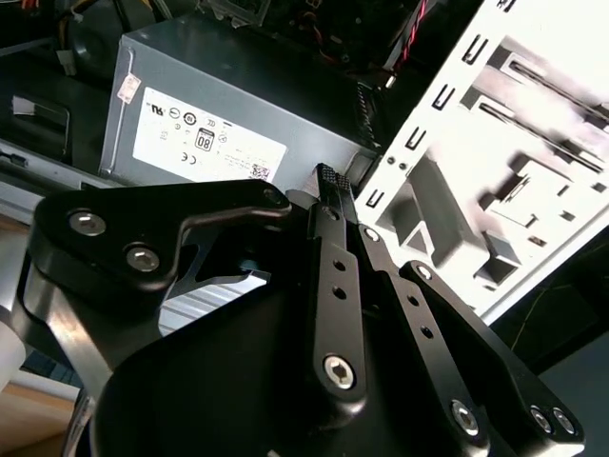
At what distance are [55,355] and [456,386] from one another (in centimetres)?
8.6

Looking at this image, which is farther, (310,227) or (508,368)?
(310,227)

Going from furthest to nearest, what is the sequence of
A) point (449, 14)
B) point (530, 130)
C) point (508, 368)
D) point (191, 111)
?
point (530, 130), point (191, 111), point (449, 14), point (508, 368)

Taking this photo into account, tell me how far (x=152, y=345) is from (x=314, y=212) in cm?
7.6

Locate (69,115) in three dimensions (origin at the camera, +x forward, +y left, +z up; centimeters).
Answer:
(20.1, 12.6, 6.0)

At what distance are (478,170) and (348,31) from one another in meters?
0.185

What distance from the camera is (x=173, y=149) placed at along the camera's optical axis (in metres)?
0.208

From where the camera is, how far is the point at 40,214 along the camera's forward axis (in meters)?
0.070

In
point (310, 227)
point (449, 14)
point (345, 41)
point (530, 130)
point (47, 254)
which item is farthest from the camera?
point (530, 130)

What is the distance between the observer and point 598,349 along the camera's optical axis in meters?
1.607

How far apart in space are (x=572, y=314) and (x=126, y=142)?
6.273 feet

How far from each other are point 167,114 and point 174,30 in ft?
0.183

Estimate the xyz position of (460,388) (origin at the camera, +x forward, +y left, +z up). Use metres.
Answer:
(0.075, -0.032, -0.033)

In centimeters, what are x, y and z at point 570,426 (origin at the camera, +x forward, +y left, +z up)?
(8.5, -6.1, -4.5)

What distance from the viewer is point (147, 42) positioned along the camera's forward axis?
182 mm

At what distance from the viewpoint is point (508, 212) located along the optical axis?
15.12 inches

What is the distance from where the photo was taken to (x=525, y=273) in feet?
1.476

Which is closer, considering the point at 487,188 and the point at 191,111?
the point at 191,111

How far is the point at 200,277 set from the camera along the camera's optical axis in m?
0.102

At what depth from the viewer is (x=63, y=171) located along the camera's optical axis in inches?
8.19

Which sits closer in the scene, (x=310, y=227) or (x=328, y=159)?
(x=310, y=227)

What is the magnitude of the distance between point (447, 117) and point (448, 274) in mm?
129

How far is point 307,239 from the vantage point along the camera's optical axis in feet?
0.383
